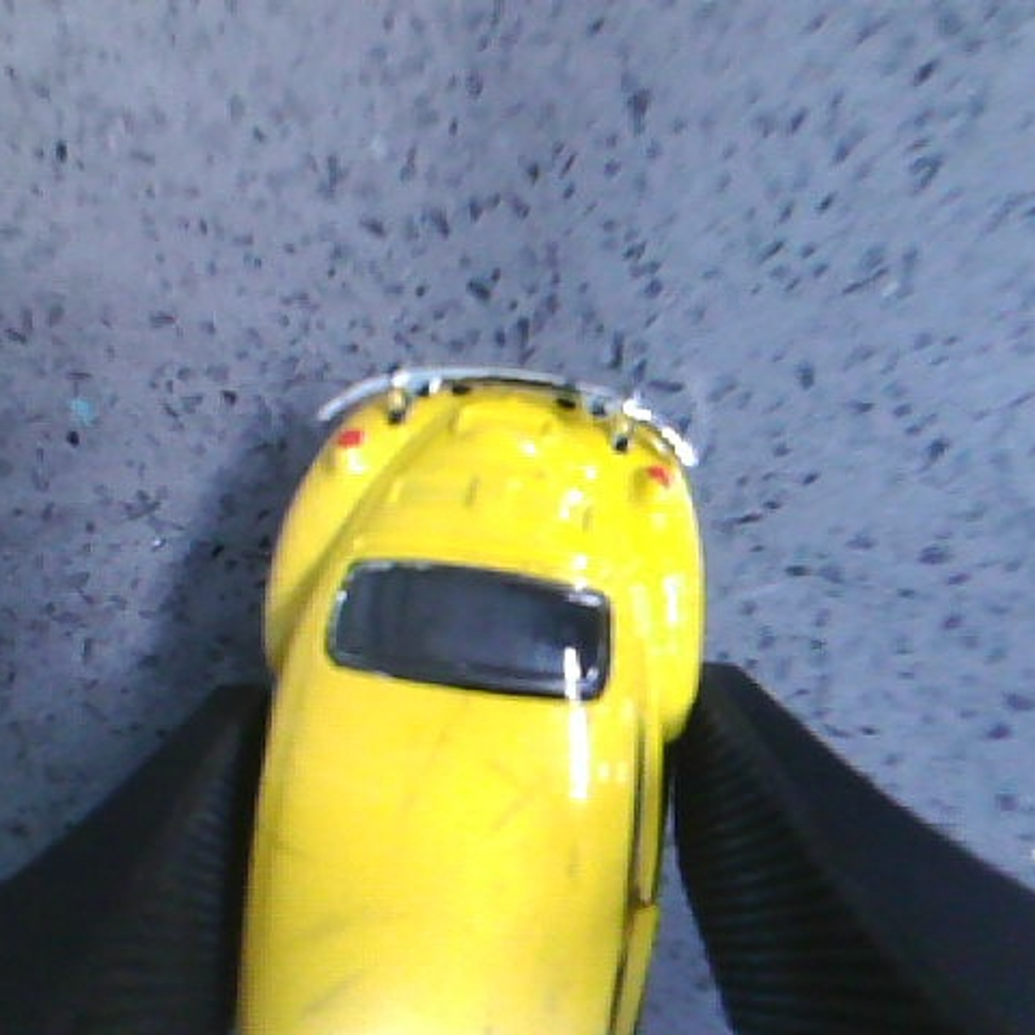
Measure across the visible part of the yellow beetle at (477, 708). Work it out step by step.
Actual size ≈ 4.0 cm
Edge pixels: (277, 695), (682, 723)
Apparent size = sqrt((682 - 277)^2 + (723 - 695)^2) = 406 px
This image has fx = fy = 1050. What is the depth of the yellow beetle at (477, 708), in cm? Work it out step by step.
Depth = focal length * actual size / apparent size = 1050 * 4.0 / 406 = 10.3 cm
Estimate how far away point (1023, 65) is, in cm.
13.2
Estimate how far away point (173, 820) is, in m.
0.08
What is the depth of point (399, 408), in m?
0.11
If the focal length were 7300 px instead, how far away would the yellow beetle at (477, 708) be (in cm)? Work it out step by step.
Depth = focal length * actual size / apparent size = 7300 * 4.0 / 406 = 71.9 cm
